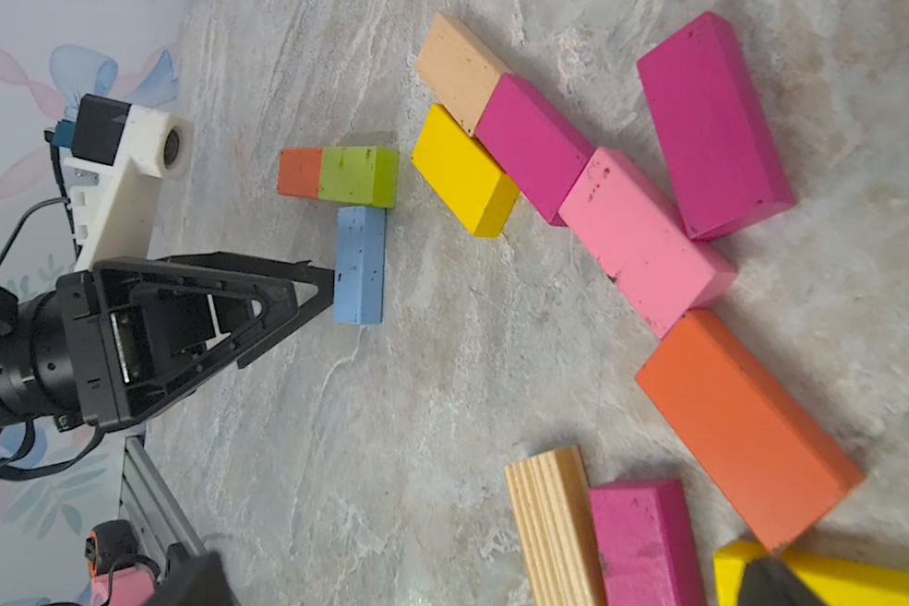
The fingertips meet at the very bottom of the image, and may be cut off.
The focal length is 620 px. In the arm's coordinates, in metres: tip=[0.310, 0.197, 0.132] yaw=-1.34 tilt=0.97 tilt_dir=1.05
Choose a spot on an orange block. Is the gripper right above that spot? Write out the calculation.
Orange block: at (769, 456)
Where the gripper would land: (787, 480)
Error right in the picture ≈ -0.005 m
Error up in the picture ≈ 0.005 m
Picture right, in the arm's axes = (cos(yaw), sin(yaw)) = (cos(-1.34), sin(-1.34)) = (0.229, -0.973)
Picture up, in the arm's axes = (-sin(yaw), cos(yaw)) = (0.973, 0.229)
Move = error right * picture right + error up * picture up = -0.005 * (0.229, -0.973) + 0.005 * (0.973, 0.229) = (0.004, 0.006) m
Target = tip + move = (0.310, 0.197) + (0.004, 0.006) = (0.314, 0.203) m
Distance to move = sqrt(0.004^2 + 0.006^2) = 0.007 m
Lined up (within 0.02 m)? 0.007 < 0.02, so yes
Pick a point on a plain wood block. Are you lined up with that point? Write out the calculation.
Plain wood block: at (547, 482)
Where the gripper would land: (787, 480)
Error right in the picture ≈ -0.090 m
Error up in the picture ≈ -0.015 m
Picture right, in the arm's axes = (cos(yaw), sin(yaw)) = (cos(-1.34), sin(-1.34)) = (0.229, -0.973)
Picture up, in the arm's axes = (-sin(yaw), cos(yaw)) = (0.973, 0.229)
Move = error right * picture right + error up * picture up = -0.090 * (0.229, -0.973) + (-0.015) * (0.973, 0.229) = (-0.035, 0.084) m
Target = tip + move = (0.310, 0.197) + (-0.035, 0.084) = (0.275, 0.281) m
Distance to move = sqrt((-0.035)^2 + 0.084^2) = 0.091 m
Lined up (within 0.02 m)? 0.091 >= 0.02, so no
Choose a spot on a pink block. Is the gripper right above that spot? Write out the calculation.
Pink block: at (732, 186)
Where the gripper would land: (787, 480)
Error right in the picture ≈ -0.012 m
Error up in the picture ≈ 0.077 m
Picture right, in the arm's axes = (cos(yaw), sin(yaw)) = (cos(-1.34), sin(-1.34)) = (0.229, -0.973)
Picture up, in the arm's axes = (-sin(yaw), cos(yaw)) = (0.973, 0.229)
Move = error right * picture right + error up * picture up = -0.012 * (0.229, -0.973) + 0.077 * (0.973, 0.229) = (0.072, 0.029) m
Target = tip + move = (0.310, 0.197) + (0.072, 0.029) = (0.382, 0.226) m
Distance to move = sqrt(0.072^2 + 0.029^2) = 0.078 m
Lined up (within 0.02 m)? 0.078 >= 0.02, so no
